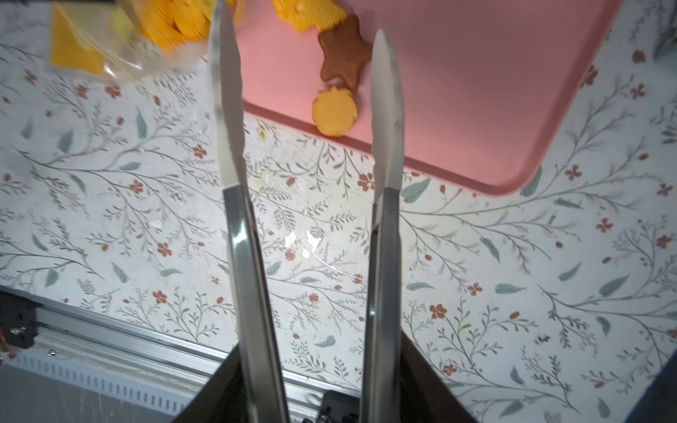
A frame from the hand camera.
How far is the pink tray at <476, 91> beyond where the jaws currently end, along the gripper axis? Roughly is fine. -> 175 mm
Camera view: the pink tray at <476, 91> left or right of the gripper? -> right
Up or down in my own frame, to aim at the pink tray at <476, 91>? -> up
